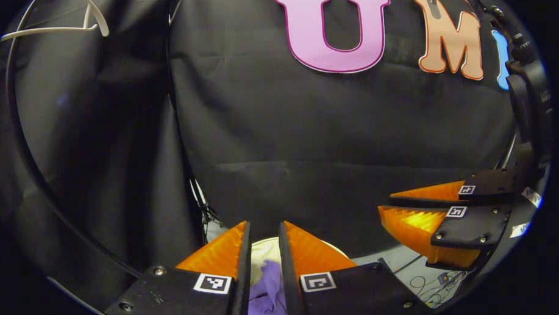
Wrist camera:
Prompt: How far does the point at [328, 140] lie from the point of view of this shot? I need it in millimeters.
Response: I'd estimate 515 mm.

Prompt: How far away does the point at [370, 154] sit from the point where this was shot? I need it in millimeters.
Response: Approximately 525 mm.

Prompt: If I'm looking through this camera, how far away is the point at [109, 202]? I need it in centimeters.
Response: It's about 29.9 cm away.

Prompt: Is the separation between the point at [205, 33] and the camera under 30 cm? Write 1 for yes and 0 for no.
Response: 0

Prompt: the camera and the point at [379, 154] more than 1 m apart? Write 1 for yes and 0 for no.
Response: 0

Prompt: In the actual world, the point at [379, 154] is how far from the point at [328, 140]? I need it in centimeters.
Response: Straight line: 16.7 cm.

